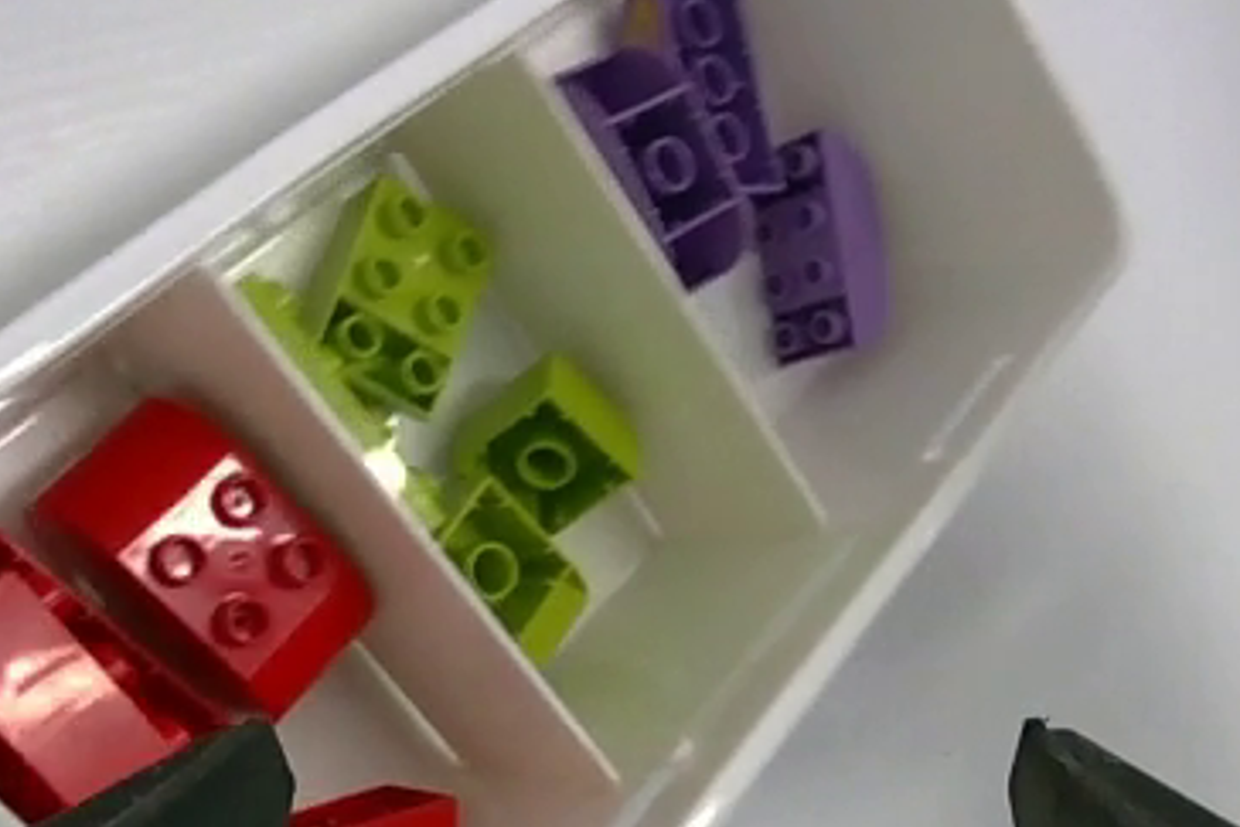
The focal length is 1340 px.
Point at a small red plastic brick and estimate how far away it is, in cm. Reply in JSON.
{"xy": [165, 512], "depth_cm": 24.4}
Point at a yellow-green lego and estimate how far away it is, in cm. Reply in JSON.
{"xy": [550, 437], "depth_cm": 31.0}
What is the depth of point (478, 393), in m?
0.329
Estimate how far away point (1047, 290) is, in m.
0.378
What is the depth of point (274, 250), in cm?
29.8
